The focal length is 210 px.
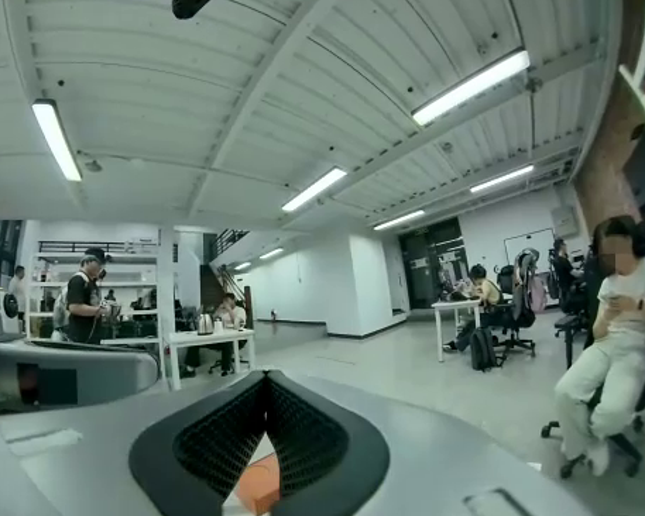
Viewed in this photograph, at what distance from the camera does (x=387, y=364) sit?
2775mm

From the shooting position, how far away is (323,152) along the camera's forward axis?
108.08 inches

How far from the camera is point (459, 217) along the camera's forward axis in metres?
5.136

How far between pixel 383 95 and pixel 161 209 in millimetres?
3755

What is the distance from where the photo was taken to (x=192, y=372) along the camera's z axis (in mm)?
2475

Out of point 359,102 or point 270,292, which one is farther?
point 270,292

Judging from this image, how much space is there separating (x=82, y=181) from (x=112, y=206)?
867mm

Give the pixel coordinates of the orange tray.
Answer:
[261, 478]

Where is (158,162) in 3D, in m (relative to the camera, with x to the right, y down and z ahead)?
(-1.765, -1.119, 1.835)

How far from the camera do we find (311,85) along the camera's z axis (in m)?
1.697

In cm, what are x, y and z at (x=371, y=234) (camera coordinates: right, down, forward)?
(128.2, -60.1, 562.6)

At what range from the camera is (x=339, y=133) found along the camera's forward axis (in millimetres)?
2427

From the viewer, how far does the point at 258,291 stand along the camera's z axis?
22.342 feet

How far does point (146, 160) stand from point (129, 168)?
0.656 metres

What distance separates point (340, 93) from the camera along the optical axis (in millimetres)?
1853

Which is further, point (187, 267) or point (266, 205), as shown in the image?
point (187, 267)

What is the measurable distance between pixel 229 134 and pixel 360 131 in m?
1.536

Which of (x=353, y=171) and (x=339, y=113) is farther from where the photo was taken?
(x=353, y=171)
